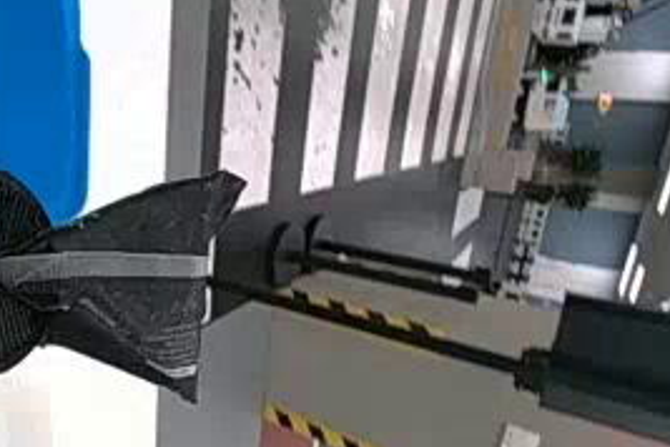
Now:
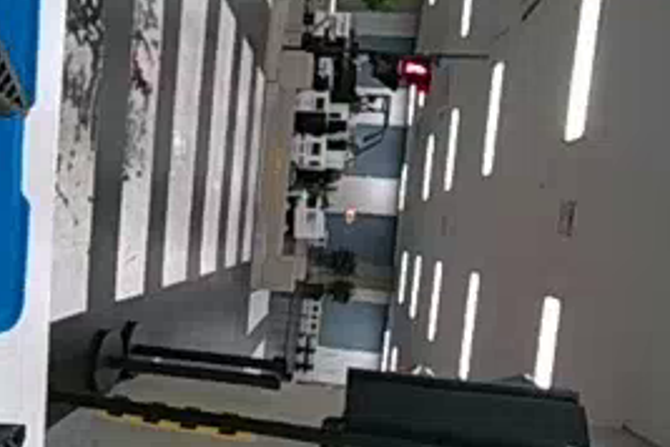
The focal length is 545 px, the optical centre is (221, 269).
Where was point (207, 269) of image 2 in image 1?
[409, 163]
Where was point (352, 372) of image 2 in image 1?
[570, 299]
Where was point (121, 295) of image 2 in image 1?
[307, 187]
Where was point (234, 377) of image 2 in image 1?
[428, 285]
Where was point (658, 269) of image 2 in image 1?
out of view
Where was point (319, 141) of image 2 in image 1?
[575, 7]
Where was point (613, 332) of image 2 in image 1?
out of view
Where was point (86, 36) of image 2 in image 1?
out of view
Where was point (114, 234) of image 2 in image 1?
[302, 121]
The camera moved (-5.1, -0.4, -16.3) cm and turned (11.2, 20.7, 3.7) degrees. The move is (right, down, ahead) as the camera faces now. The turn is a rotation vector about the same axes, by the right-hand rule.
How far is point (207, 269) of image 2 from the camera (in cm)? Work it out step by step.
Same point in image 1: (409, 163)
Lens distortion: small
Corrected for the turn = (409, 163) rotated by (-11.2, -20.7, -3.7) degrees = (200, 270)
Shift in x = 200 - 207 = -7 px, too small to triangulate
Depth ≈ 466.4 cm
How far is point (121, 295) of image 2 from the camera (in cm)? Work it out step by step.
Same point in image 1: (307, 187)
Lens distortion: small
Corrected for the turn = (307, 187) rotated by (-11.2, -20.7, -3.7) degrees = (105, 296)
Shift in x = 105 - 121 = -16 px
Pixels from centre = 105 - 221 = -116 px
Depth = (focal length · move right - pixels from centre · move ahead) / shift = (545 · (-5.1) - (-116) · (-16.3)) / (-16) = (-2779.5 - 1890.8) / (-16) = -4670.3 / (-16) = 291.9 cm
